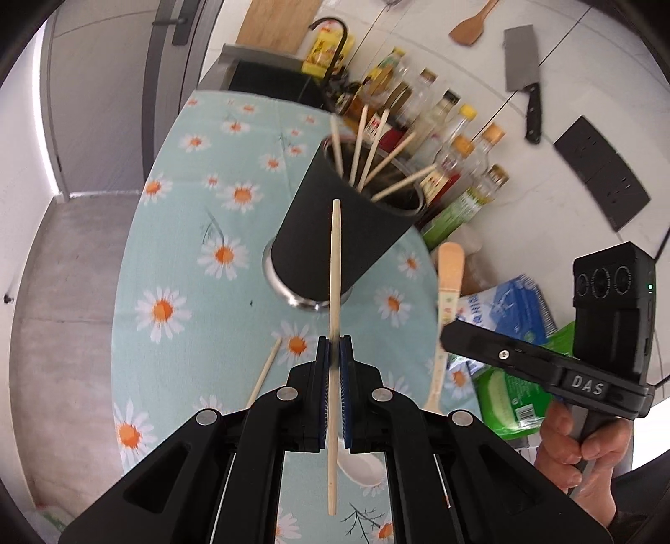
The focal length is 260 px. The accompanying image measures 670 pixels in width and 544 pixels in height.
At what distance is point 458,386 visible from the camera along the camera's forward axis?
1.109ft

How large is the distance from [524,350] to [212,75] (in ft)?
2.925

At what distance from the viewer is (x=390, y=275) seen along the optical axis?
387 mm

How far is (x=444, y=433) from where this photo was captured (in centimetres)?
6.6

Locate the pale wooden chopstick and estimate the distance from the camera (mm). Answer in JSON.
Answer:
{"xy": [335, 293], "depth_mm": 140}

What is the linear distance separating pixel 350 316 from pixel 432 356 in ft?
0.458

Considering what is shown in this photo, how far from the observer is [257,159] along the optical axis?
0.391m

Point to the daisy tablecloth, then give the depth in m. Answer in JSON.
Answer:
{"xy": [180, 260], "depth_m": 0.254}

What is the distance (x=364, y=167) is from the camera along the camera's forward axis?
0.226 metres

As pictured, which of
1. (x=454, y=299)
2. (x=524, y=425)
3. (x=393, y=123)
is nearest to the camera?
(x=454, y=299)

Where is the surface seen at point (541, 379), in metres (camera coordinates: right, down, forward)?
(0.104, 0.050, 0.093)

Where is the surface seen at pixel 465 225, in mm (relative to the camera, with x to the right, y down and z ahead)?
(217, -91, 392)

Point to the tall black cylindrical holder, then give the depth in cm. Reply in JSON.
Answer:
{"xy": [307, 234], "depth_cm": 22.2}

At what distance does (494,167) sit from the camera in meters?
0.333

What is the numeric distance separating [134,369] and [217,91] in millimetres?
639

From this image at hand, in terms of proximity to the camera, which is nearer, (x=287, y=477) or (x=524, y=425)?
(x=287, y=477)

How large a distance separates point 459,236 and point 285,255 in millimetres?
282

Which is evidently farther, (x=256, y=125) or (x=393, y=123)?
(x=393, y=123)

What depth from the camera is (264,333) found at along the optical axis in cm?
26.0

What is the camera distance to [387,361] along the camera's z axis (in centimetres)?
30.9
